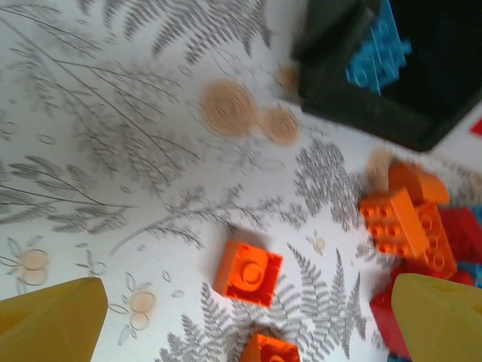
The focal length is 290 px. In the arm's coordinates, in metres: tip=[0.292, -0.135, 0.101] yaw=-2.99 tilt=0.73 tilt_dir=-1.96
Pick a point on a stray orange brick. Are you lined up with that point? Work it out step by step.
Stray orange brick: at (248, 271)
Spot straight below the gripper: (186, 262)
Offset right in the picture ≈ 0.035 m
Offset up in the picture ≈ -0.005 m
Picture right, in the arm's axes = (cos(yaw), sin(yaw)) = (cos(-2.99), sin(-2.99)) = (-0.989, -0.151)
Picture up, in the arm's axes = (-sin(yaw), cos(yaw)) = (0.151, -0.989)
Move = offset right · picture right + offset up · picture up = 0.035 · (-0.989, -0.151) + (-0.005) · (0.151, -0.989) = (-0.035, 0.000) m
Target = tip + move = (0.292, -0.135) + (-0.035, 0.000) = (0.257, -0.135) m
Distance to move = √((-0.035)² + 0.000²) = 0.035 m
Lined up (within 0.02 m)? 0.035 ≥ 0.02, so no
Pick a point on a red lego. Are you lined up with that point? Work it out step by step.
Red lego: at (462, 228)
Spot straight below the gripper: (186, 262)
Offset right in the picture ≈ 0.221 m
Offset up in the picture ≈ 0.017 m
Picture right, in the arm's axes = (cos(yaw), sin(yaw)) = (cos(-2.99), sin(-2.99)) = (-0.989, -0.151)
Picture up, in the arm's axes = (-sin(yaw), cos(yaw)) = (0.151, -0.989)
Move = offset right · picture right + offset up · picture up = 0.221 · (-0.989, -0.151) + 0.017 · (0.151, -0.989) = (-0.216, -0.050) m
Target = tip + move = (0.292, -0.135) + (-0.216, -0.050) = (0.076, -0.185) m
Distance to move = √((-0.216)² + (-0.050)²) = 0.222 m
Lined up (within 0.02 m)? 0.222 ≥ 0.02, so no
